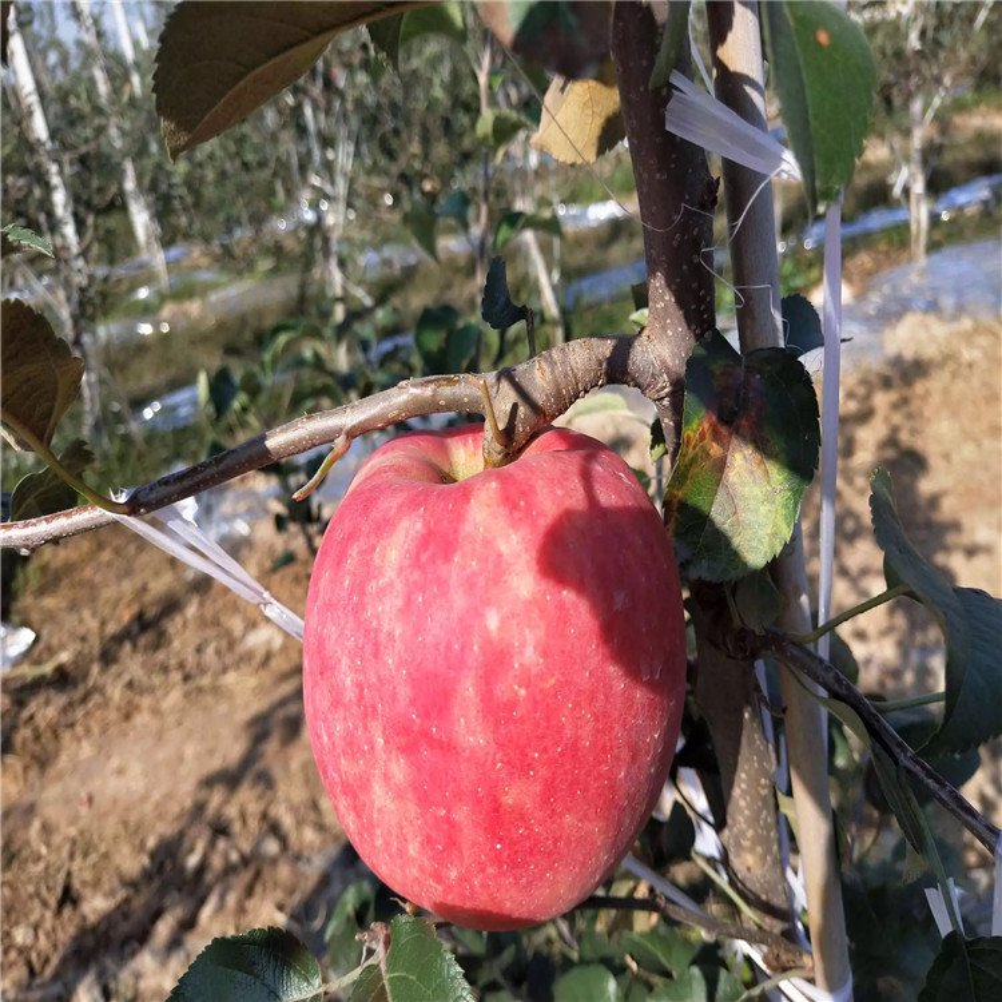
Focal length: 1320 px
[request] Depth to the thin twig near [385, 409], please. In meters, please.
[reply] approx. 0.236 meters
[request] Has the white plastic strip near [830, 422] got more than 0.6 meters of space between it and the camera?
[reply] no
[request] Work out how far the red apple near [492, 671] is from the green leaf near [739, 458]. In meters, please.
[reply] approx. 0.058 meters
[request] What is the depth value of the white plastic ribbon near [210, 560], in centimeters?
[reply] approx. 30.5 centimeters
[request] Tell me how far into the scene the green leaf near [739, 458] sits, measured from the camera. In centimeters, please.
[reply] approx. 23.4 centimeters
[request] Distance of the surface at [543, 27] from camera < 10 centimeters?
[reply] no
